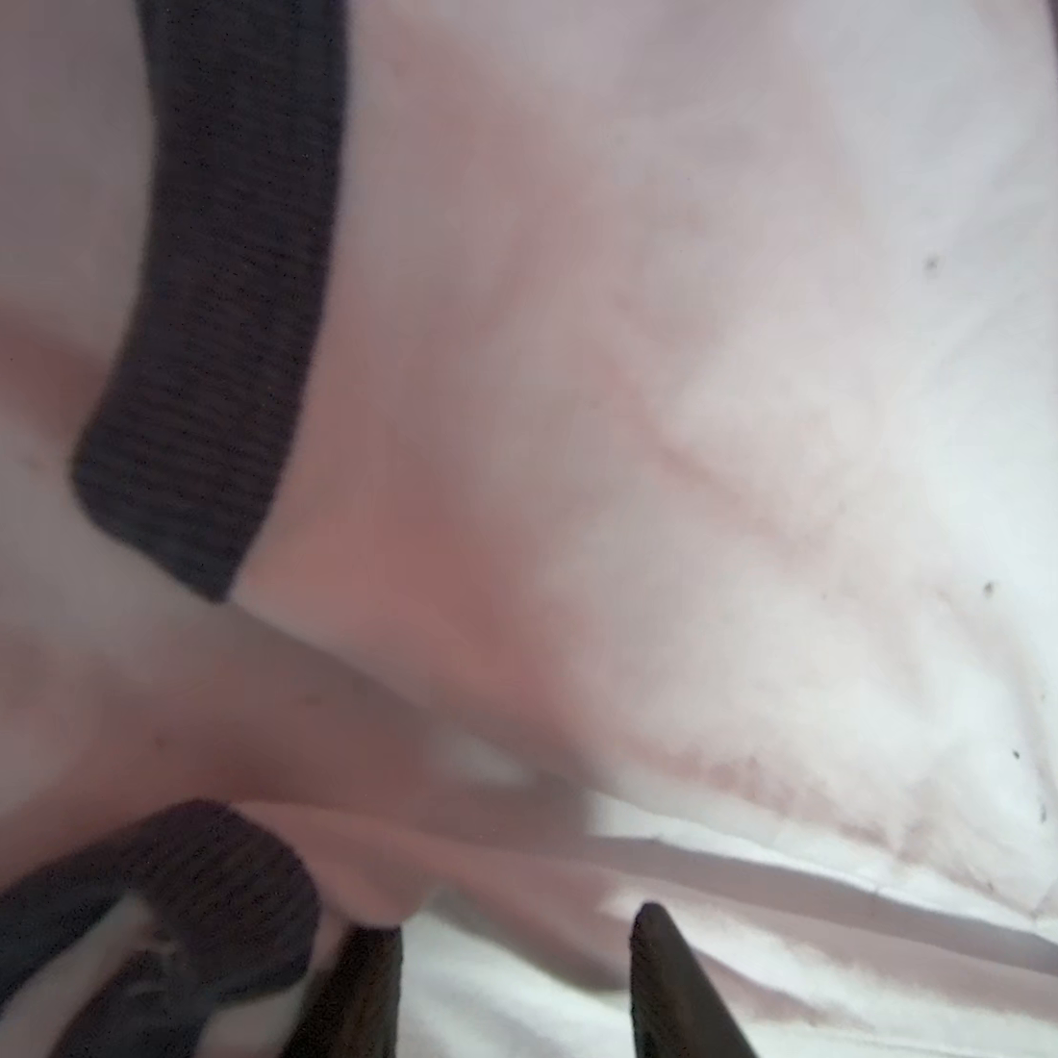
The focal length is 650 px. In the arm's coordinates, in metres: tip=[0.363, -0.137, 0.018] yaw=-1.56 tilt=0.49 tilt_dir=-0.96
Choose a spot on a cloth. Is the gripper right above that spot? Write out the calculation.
Cloth: at (743, 603)
Going straight down, the gripper lands at: (488, 910)
Error right in the picture ≈ 0.045 m
Error up in the picture ≈ 0.042 m
Picture right, in the arm's axes = (cos(yaw), sin(yaw)) = (cos(-1.56), sin(-1.56)) = (0.011, -1.000)
Picture up, in the arm's axes = (-sin(yaw), cos(yaw)) = (1.000, 0.011)
Move = error right × picture right + error up × picture up = 0.045 × (0.011, -1.000) + 0.042 × (1.000, 0.011) = (0.042, -0.045) m
Target = tip + move = (0.363, -0.137) + (0.042, -0.045) = (0.405, -0.182) m
Length of the move = √(0.042² + (-0.045)²) = 0.062 m
Lined up (within 0.02 m)? 0.062 ≥ 0.02, so no
